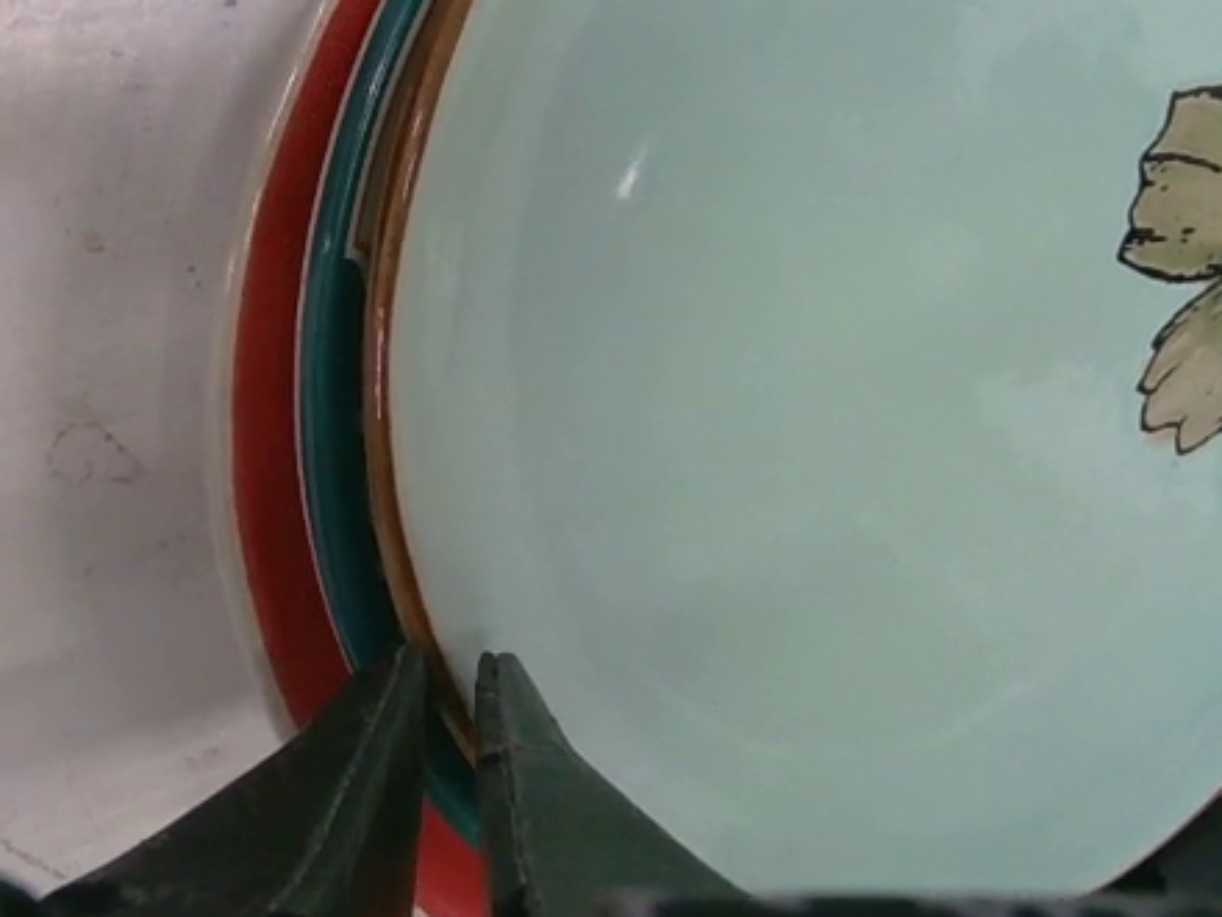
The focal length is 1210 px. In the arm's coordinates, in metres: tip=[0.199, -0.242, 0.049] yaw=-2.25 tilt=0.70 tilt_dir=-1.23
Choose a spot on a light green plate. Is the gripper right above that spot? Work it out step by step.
Light green plate: at (992, 184)
Spot straight below the gripper: (352, 569)
Gap right in the picture ≈ 0.095 m
Gap up in the picture ≈ 0.057 m
Picture right, in the arm's axes = (cos(yaw), sin(yaw)) = (cos(-2.25), sin(-2.25)) = (-0.628, -0.778)
Picture up, in the arm's axes = (-sin(yaw), cos(yaw)) = (0.778, -0.628)
Move = gap right · picture right + gap up · picture up = 0.095 · (-0.628, -0.778) + 0.057 · (0.778, -0.628) = (-0.015, -0.110) m
Target = tip + move = (0.199, -0.242) + (-0.015, -0.110) = (0.184, -0.352) m
Length of the move = √((-0.015)² + (-0.110)²) = 0.111 m
Lined up (within 0.02 m)? 0.111 ≥ 0.02, so no
